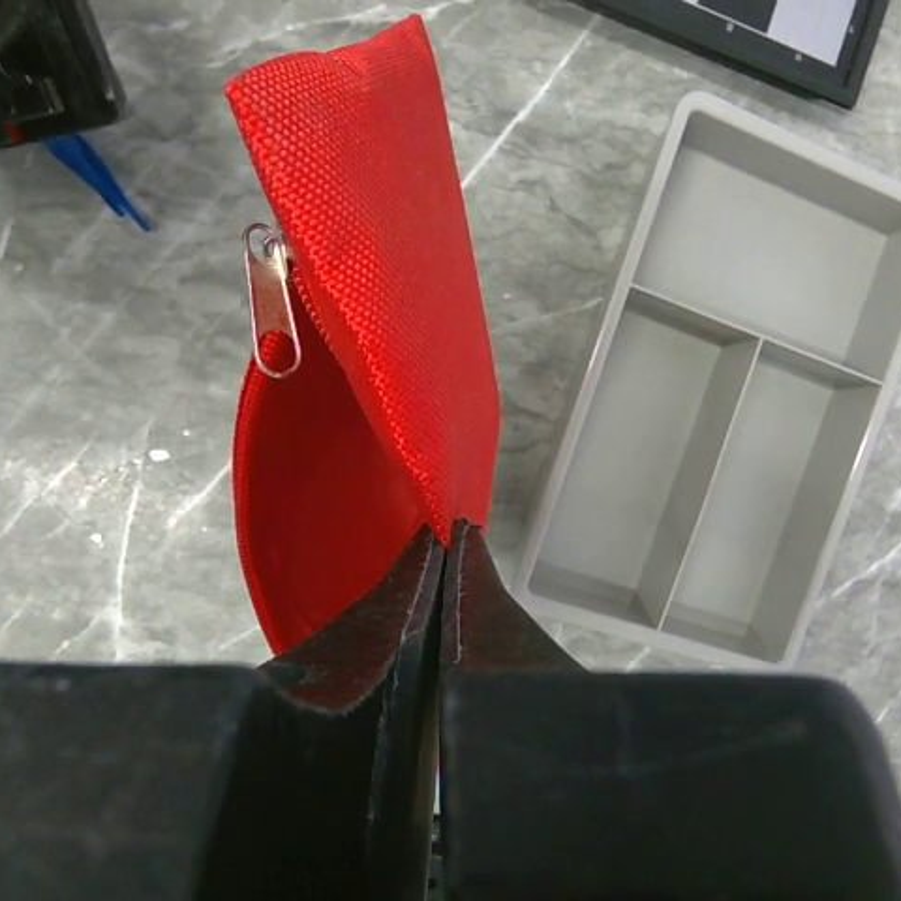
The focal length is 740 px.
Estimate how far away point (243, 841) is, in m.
0.03
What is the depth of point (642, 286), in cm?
35.0
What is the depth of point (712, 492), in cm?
36.9
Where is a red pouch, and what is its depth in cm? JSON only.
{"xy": [363, 449], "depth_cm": 17.1}
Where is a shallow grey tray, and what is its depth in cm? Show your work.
Pixel: (781, 263)
Endpoints: (642, 639), (821, 149)
Size in pixels = sqrt((821 - 642)^2 + (639 - 149)^2) = 522 px
Actual size: about 23.3 cm
Depth = focal length * actual size / size in pixels = 740 * 23.3 / 522 = 33.0 cm
